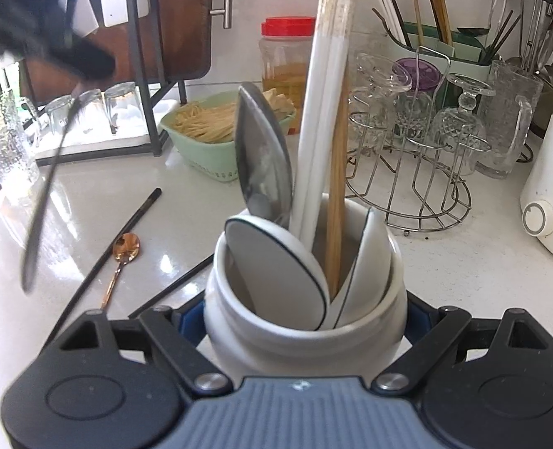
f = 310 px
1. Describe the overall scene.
A white countertop holds kitchen items, with a white pot of utensils in the foreground just beyond a dark gripper. Behind it are a wire rack with glassware, a pale green basket and a jar with a red lid. Dark sticks and a small spoon lie on the counter to the left.
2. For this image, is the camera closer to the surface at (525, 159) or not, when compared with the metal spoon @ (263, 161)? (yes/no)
No
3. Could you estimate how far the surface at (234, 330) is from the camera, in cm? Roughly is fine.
9 centimeters
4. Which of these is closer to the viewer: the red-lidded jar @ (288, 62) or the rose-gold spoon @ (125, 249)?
The rose-gold spoon
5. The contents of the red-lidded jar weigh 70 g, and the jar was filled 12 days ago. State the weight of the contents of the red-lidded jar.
70 g
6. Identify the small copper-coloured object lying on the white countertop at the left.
It is a small spoon with a shiny copper-coloured finish.
